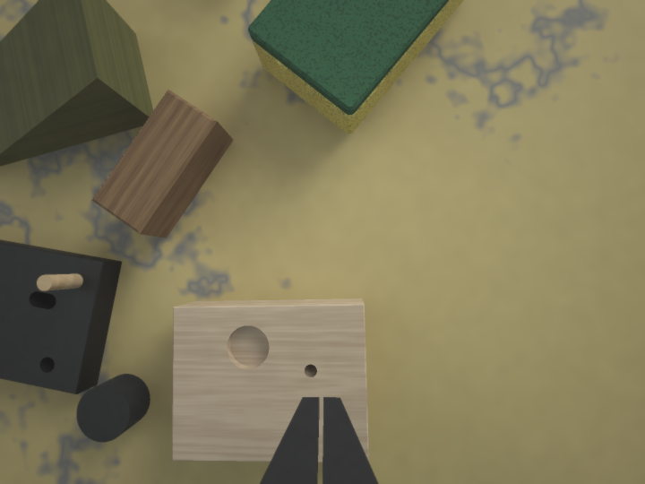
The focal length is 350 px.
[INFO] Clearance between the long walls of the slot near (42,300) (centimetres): 0.7
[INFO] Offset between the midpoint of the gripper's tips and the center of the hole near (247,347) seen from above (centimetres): 3.3
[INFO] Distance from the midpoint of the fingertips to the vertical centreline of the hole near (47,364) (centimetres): 12.1
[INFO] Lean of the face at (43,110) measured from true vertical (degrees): 67
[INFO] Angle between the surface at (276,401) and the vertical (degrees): 90
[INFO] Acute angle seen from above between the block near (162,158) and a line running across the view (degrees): 56
